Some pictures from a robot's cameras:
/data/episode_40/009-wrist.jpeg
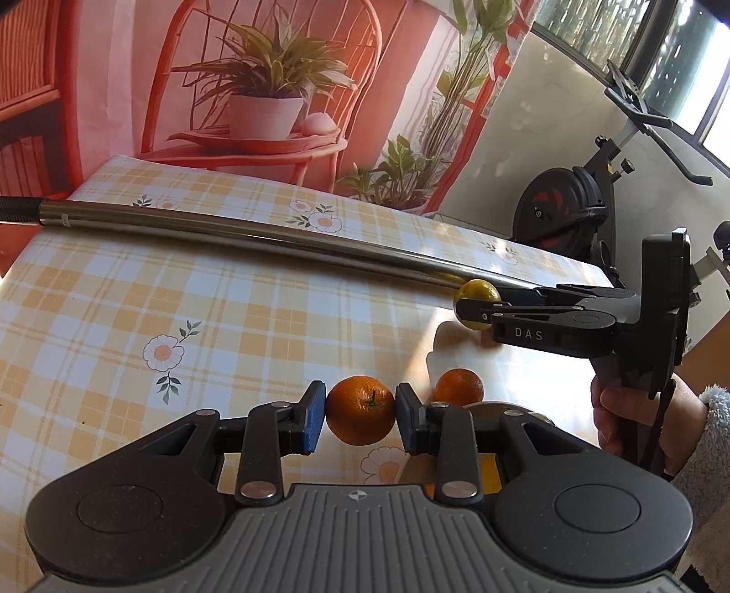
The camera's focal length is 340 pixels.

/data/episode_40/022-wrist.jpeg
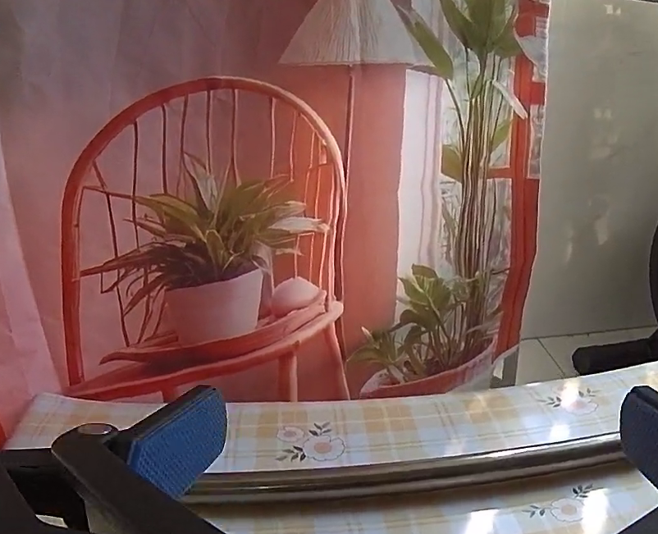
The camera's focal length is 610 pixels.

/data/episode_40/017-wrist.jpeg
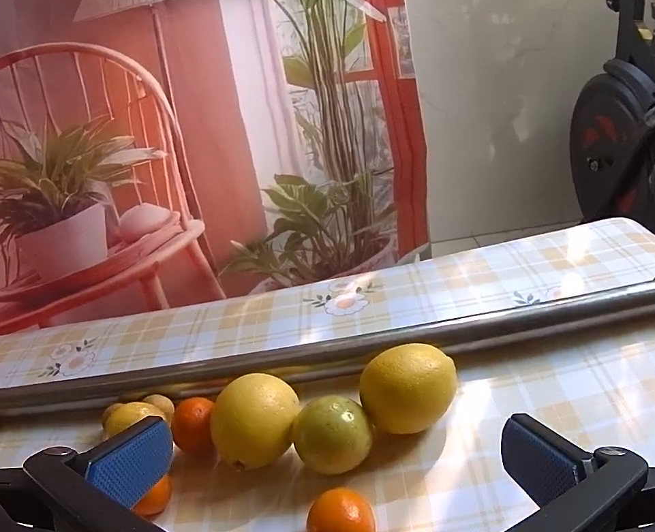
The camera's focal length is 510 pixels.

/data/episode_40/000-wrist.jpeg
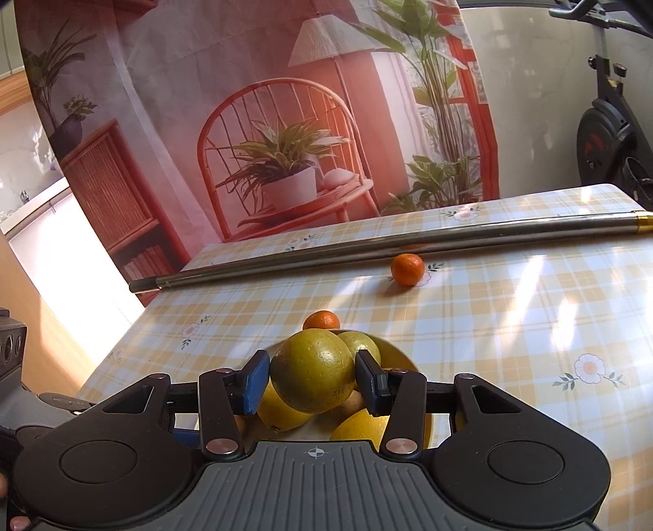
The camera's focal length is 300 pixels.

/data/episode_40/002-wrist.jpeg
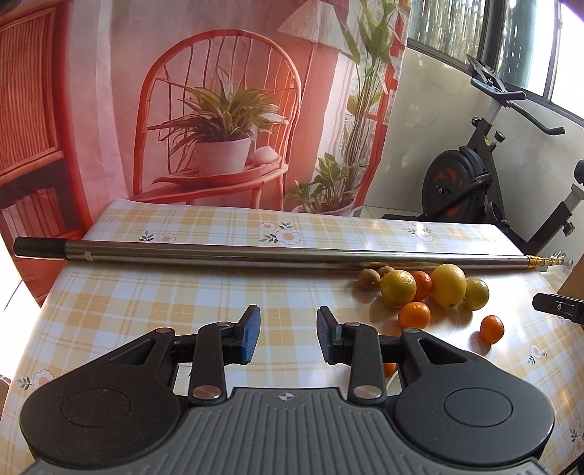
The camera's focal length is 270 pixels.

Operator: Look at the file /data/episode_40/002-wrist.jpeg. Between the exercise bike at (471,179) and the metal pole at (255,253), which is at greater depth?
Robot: exercise bike
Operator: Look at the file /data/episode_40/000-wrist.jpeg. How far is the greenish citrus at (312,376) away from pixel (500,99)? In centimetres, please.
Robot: 140.6
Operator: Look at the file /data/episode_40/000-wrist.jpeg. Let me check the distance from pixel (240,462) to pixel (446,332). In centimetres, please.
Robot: 25.1
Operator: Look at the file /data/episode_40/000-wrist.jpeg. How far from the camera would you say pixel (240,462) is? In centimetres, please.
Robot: 5.1
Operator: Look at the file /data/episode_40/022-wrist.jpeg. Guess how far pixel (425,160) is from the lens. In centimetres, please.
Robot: 94.9
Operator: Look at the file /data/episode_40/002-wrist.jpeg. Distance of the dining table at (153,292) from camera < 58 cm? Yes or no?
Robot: Yes
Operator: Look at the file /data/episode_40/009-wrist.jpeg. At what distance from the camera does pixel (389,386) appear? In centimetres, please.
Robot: 25.6
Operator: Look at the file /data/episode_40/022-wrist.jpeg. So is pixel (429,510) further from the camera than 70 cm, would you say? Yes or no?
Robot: No
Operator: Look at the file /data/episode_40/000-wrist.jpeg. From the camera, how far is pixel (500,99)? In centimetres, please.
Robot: 93.1
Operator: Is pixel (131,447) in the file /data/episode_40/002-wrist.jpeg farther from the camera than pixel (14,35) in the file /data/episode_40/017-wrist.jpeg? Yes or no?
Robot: No
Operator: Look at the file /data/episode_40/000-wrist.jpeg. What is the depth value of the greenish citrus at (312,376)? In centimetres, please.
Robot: 12.4
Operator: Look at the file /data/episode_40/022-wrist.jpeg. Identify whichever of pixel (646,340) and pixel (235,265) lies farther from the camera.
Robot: pixel (646,340)
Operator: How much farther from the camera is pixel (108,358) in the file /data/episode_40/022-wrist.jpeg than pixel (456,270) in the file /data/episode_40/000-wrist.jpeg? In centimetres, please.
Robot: 39.4
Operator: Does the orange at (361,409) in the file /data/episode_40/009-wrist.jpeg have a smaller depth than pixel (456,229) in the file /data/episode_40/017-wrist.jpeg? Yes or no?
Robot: Yes
